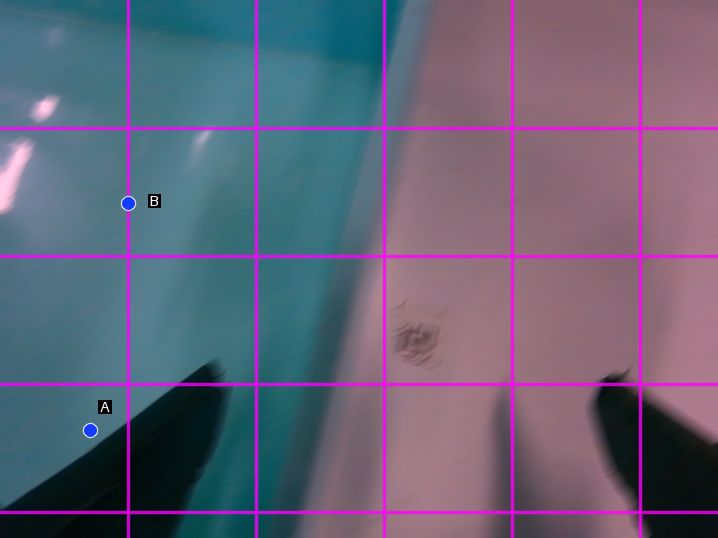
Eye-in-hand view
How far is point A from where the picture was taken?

6.3 inches

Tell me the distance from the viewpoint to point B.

7.0 inches

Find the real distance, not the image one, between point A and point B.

3.4 inches

